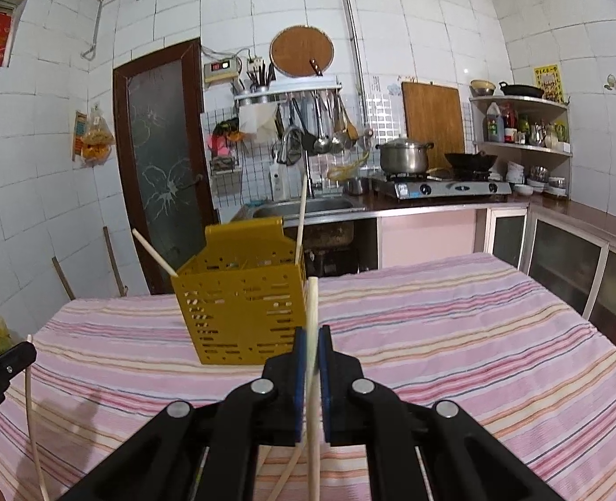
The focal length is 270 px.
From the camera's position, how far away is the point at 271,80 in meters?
1.33

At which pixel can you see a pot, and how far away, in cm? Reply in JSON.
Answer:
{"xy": [402, 155], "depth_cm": 117.5}

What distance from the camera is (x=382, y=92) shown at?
1425mm

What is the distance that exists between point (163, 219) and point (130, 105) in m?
0.84

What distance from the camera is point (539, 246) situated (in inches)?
42.47

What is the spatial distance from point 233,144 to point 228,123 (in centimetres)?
14.0

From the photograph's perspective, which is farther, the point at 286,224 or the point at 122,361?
the point at 286,224

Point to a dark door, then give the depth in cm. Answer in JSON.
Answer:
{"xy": [163, 171], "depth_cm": 150.2}

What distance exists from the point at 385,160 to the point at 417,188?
236mm

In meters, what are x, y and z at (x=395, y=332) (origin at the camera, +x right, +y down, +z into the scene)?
(0.118, 0.109, 0.344)

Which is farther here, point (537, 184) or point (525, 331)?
point (537, 184)

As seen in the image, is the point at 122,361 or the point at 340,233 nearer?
the point at 122,361

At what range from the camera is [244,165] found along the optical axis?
4.947 feet

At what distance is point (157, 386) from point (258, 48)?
5.593 feet

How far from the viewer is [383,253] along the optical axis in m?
1.15

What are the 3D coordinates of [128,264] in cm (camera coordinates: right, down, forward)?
(-129.7, 8.5, 165.5)

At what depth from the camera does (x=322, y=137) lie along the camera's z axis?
54.27 inches

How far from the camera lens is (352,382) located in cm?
7.4

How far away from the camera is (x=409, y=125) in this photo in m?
1.48
